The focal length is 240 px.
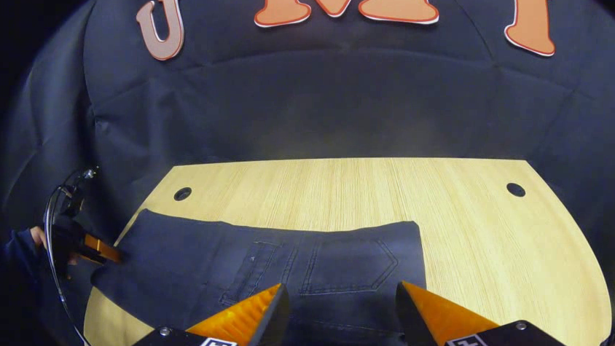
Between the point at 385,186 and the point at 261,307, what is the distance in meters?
0.42

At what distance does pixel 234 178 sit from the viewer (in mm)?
604

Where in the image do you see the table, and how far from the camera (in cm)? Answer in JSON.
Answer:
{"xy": [452, 229], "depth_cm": 35.1}

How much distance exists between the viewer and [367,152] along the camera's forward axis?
23.08 inches

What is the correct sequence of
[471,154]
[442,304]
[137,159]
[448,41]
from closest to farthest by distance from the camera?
1. [442,304]
2. [448,41]
3. [471,154]
4. [137,159]

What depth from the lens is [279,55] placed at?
0.45 m

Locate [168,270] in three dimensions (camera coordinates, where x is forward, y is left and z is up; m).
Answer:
(0.330, 0.255, -0.187)

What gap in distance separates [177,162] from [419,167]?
76.7cm

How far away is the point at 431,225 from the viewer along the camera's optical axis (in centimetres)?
36.8

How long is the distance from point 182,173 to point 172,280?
1.478 feet

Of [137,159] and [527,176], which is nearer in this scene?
[527,176]

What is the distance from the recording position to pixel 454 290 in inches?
9.92

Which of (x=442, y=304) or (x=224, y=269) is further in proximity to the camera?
(x=224, y=269)

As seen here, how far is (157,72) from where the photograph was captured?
53.0 cm

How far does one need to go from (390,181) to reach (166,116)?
2.253 ft

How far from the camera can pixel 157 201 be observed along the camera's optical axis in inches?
21.95

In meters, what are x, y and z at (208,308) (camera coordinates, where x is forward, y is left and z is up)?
(0.260, 0.150, -0.212)

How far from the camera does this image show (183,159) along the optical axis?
0.72 m
